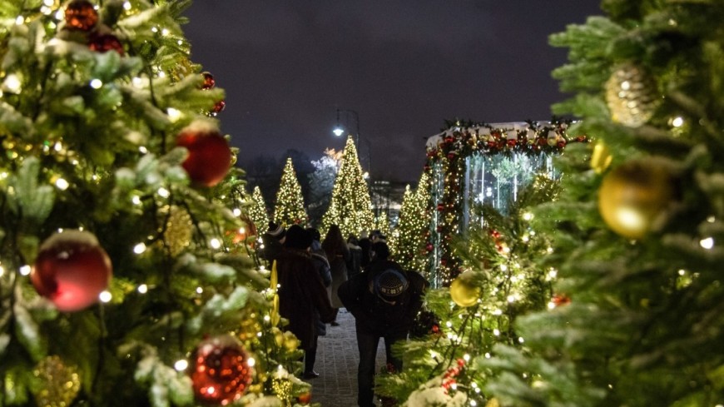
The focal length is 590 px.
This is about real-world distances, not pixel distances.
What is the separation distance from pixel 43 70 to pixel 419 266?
44.7 feet

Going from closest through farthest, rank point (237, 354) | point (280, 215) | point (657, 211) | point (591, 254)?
point (657, 211), point (591, 254), point (237, 354), point (280, 215)

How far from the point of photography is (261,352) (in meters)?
4.00

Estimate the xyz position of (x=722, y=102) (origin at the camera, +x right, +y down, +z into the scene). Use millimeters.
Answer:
(889, -248, 1452)

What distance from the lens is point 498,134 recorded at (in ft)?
33.8

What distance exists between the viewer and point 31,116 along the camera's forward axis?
1.96 m

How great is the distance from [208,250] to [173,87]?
0.64 meters

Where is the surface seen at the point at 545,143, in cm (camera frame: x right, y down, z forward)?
(307, -100, 987)

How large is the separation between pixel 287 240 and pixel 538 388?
6494mm

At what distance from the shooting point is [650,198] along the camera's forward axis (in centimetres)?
136

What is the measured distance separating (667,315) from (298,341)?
11.0ft

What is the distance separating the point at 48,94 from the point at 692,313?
6.58 feet

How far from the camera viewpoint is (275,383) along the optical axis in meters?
3.66

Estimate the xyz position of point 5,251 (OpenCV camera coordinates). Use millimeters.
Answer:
(-1124, 152, 1856)

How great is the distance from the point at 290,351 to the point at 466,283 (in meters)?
1.53

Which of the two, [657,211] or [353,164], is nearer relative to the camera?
[657,211]

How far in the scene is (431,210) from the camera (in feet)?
41.3

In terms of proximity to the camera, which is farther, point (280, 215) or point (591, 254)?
point (280, 215)

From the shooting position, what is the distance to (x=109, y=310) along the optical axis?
2066 mm

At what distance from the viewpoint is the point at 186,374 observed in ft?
6.50

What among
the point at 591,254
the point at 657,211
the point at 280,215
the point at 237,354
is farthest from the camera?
the point at 280,215

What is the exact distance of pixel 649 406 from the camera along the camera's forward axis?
1.46 metres

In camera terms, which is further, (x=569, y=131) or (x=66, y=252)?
(x=569, y=131)
